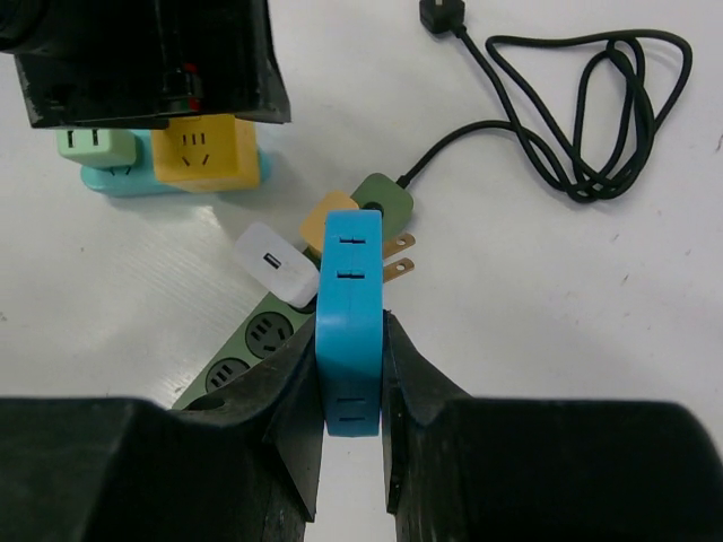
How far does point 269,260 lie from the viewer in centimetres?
28.8

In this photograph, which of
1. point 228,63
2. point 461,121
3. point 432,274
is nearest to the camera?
point 228,63

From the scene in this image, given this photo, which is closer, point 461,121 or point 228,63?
point 228,63

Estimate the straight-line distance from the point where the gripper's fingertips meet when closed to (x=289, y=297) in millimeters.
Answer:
141

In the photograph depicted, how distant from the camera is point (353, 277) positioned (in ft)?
0.421

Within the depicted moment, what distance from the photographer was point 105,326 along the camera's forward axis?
14.50 inches

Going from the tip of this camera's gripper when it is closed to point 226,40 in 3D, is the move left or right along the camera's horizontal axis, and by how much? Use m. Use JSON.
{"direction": "left", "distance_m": 0.057}

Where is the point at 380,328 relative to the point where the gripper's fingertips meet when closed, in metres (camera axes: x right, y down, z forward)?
(0.008, -0.003, -0.030)

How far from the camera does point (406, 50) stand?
414 mm

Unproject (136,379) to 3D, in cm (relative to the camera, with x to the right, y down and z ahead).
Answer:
(-19.1, 9.1, 36.0)

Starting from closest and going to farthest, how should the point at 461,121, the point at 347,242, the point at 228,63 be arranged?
the point at 347,242 < the point at 228,63 < the point at 461,121

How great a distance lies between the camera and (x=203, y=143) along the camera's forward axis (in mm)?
303

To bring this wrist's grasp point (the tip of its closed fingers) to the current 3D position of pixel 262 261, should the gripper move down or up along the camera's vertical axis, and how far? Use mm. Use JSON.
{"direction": "up", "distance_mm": 23}

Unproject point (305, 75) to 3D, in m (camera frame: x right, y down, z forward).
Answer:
(-0.060, -0.180, 0.410)

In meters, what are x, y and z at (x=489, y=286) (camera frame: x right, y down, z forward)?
(0.099, 0.015, 0.370)

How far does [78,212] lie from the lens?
0.388 metres

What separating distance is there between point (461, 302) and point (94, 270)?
0.314 m

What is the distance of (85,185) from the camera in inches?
15.48

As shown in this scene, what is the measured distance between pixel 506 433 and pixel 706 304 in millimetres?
427

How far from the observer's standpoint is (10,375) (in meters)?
0.362

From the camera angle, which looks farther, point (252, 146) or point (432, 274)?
point (432, 274)

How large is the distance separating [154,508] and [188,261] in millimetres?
364

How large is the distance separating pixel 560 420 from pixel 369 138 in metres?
0.386

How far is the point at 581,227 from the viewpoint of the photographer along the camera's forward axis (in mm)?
379

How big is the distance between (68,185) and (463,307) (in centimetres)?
36.5

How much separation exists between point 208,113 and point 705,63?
1.480 feet

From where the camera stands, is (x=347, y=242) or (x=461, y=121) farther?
(x=461, y=121)
